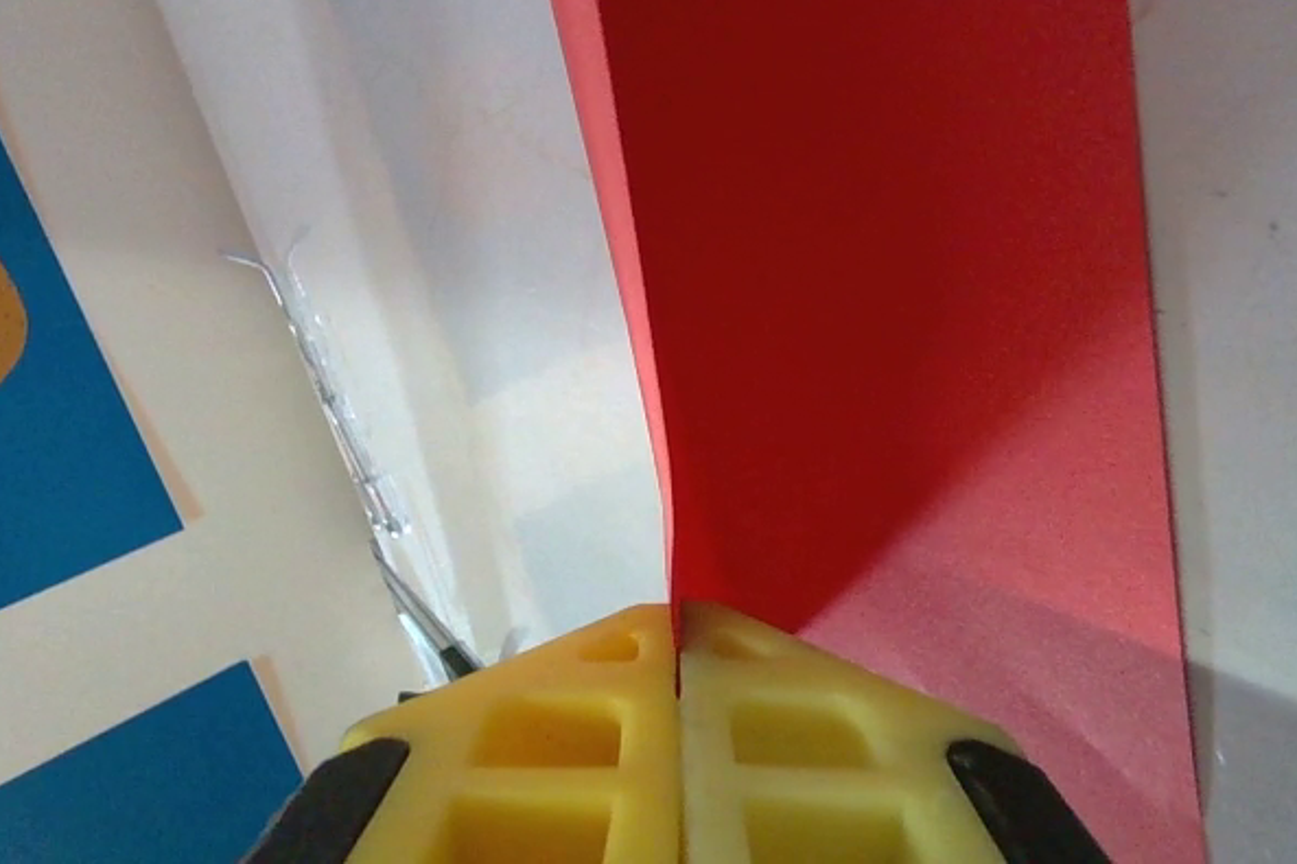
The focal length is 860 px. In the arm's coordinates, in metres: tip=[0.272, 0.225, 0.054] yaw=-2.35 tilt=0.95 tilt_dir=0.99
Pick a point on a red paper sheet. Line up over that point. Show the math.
Red paper sheet: at (843, 31)
Spot straight below the gripper: (921, 494)
Offset right in the image ≈ -0.020 m
Offset up in the image ≈ 0.055 m
Image right, in the arm's axes = (cos(yaw), sin(yaw)) = (cos(-2.35), sin(-2.35)) = (-0.703, -0.711)
Image up, in the arm's axes = (-sin(yaw), cos(yaw)) = (0.711, -0.703)
Move = offset right * image right + offset up * image up = -0.020 * (-0.703, -0.711) + 0.055 * (0.711, -0.703) = (0.053, -0.024) m
New position = tip + move = (0.272, 0.225) + (0.053, -0.024) = (0.325, 0.201) m
Length of the move = sqrt(0.053^2 + (-0.024)^2) = 0.058 m
Lined up to begin with (within 0.02 m)? 0.058 >= 0.02, so no
